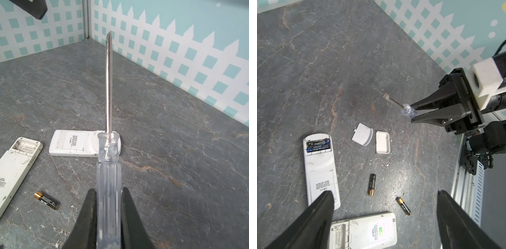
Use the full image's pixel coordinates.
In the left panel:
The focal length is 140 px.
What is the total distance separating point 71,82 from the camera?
0.43 metres

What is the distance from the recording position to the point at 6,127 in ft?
0.97

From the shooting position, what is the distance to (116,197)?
78mm

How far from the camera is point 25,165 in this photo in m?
0.24

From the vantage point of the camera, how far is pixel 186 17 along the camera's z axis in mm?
425

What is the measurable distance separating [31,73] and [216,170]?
578 mm

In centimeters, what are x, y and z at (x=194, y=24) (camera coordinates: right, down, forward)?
(20.0, -27.3, 42.1)

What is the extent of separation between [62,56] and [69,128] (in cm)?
36.4

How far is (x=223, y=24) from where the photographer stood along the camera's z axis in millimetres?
382

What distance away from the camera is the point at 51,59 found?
19.86 inches

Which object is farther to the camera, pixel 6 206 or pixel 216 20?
pixel 216 20

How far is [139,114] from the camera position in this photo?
0.39 meters

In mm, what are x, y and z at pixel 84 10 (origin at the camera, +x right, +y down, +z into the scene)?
(-198, -521, 644)

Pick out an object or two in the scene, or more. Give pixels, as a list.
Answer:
- clear-handled screwdriver (108,168)

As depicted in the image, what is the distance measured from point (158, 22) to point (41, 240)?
0.61 meters

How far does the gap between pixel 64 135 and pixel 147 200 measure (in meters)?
0.20

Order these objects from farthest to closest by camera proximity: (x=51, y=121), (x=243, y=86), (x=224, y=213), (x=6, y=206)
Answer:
(x=243, y=86) > (x=51, y=121) > (x=224, y=213) > (x=6, y=206)

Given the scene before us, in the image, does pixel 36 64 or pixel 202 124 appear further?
pixel 36 64
